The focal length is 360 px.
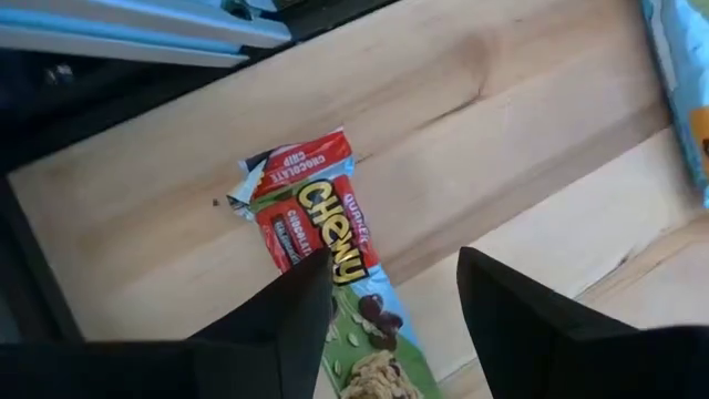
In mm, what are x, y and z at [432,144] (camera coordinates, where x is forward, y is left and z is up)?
(136, -27, 21)

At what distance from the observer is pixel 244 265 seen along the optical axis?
0.123 metres

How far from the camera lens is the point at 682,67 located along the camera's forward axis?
0.141 meters

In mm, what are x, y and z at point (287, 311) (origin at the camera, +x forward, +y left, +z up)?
(67, 14, -21)

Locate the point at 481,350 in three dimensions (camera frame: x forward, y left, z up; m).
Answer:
(0.088, -0.030, -0.037)

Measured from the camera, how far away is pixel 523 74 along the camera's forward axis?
0.143 m

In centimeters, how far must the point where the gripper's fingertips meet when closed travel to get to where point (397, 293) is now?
2.3

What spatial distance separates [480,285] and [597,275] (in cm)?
7.9

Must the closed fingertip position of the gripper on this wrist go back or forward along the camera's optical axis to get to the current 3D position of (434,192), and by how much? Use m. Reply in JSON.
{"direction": "forward", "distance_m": 0.025}

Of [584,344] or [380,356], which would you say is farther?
[380,356]

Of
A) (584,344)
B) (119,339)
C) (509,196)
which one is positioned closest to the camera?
(584,344)

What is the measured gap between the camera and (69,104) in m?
0.118

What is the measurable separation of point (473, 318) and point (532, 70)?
0.106m

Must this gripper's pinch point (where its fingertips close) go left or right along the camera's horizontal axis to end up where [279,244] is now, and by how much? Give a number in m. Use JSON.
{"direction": "left", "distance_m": 0.038}

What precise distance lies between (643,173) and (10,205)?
22.8 centimetres

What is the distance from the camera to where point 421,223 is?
0.433 feet

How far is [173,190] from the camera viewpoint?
123mm

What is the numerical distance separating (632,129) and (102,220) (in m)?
0.202

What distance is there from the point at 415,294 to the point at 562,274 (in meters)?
0.056

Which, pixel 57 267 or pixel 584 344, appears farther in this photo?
pixel 57 267

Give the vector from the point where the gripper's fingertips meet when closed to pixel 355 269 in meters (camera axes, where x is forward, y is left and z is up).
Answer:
(0.014, 0.012, -0.005)

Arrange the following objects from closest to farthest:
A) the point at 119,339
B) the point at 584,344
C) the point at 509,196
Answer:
the point at 584,344
the point at 119,339
the point at 509,196

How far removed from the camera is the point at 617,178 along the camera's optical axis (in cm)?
14.1

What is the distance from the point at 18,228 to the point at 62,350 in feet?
0.368

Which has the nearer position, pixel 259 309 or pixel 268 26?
pixel 259 309

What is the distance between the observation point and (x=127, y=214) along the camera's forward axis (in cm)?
12.1

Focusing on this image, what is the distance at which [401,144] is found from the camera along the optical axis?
13.5 cm
